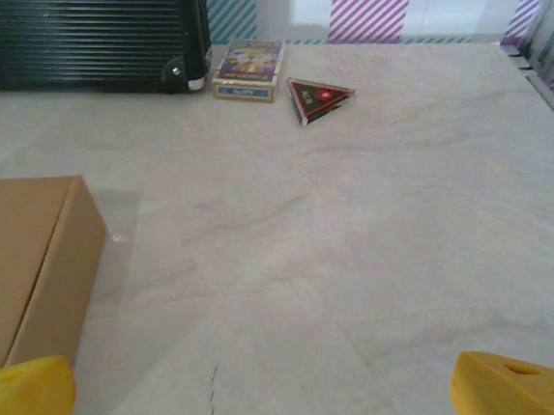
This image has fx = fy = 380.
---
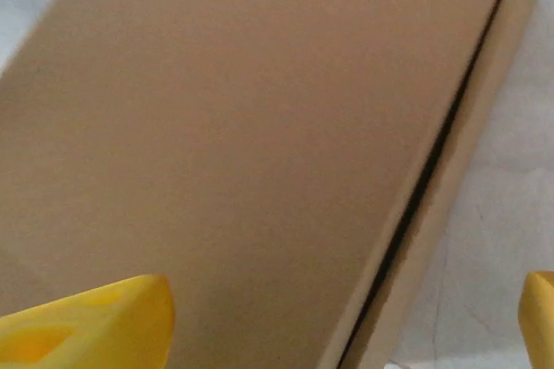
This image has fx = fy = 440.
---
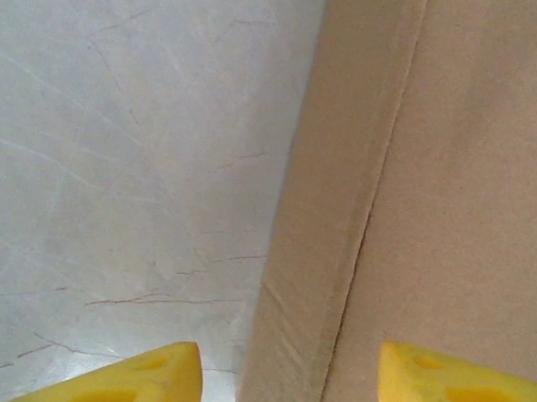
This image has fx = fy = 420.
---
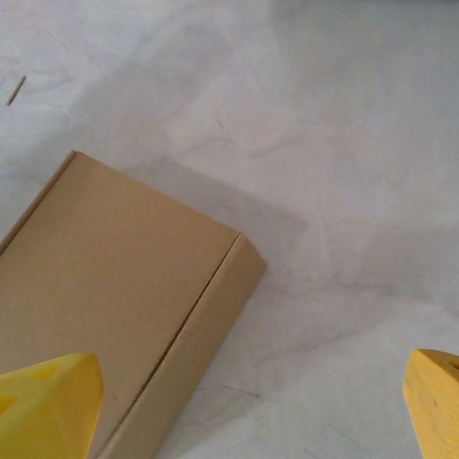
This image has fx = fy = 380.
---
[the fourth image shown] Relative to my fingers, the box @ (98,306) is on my left.
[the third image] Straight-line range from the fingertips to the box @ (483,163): 6.8 cm.
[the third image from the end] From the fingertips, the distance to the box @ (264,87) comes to 5.9 cm.
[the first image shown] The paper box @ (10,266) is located 15.7 cm from the end effector's fingertips.
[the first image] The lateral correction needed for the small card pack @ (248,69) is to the left.
